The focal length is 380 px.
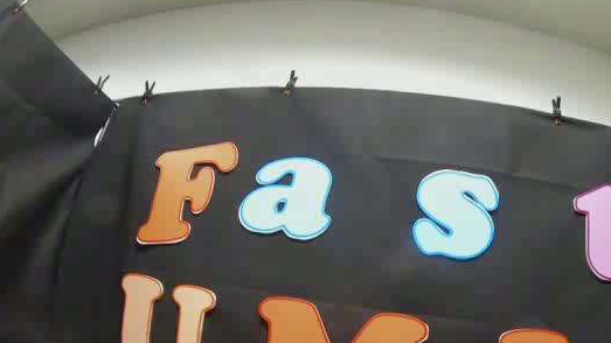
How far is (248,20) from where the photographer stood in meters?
2.091

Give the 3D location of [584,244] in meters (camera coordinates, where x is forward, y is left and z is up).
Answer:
(0.691, -0.650, -0.159)

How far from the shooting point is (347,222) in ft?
2.749

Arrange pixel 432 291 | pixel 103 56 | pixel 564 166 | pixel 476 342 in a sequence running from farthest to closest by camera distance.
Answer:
pixel 103 56, pixel 564 166, pixel 432 291, pixel 476 342

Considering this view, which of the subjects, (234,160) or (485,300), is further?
(234,160)

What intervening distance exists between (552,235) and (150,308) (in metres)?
1.002

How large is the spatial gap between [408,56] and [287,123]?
1.314 m

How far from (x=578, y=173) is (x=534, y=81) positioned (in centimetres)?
135.1

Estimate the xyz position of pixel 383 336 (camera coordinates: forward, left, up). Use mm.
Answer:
(670, -151, -372)

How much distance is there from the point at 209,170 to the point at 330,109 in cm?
37.7

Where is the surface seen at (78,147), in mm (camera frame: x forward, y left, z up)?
(1202, 832, 160)

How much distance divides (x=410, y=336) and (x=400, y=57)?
1.818m

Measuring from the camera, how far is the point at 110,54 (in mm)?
2085

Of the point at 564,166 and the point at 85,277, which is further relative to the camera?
the point at 85,277

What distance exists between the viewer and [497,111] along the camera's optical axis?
3.154ft

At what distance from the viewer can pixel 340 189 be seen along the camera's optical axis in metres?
0.889

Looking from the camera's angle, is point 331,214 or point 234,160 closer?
point 331,214

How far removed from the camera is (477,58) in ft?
6.549

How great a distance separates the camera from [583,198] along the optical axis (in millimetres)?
755

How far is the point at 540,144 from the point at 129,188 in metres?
1.172

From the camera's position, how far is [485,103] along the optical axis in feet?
3.228

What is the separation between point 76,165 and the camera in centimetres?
116.7

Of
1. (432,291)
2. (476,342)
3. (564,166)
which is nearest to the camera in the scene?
(476,342)
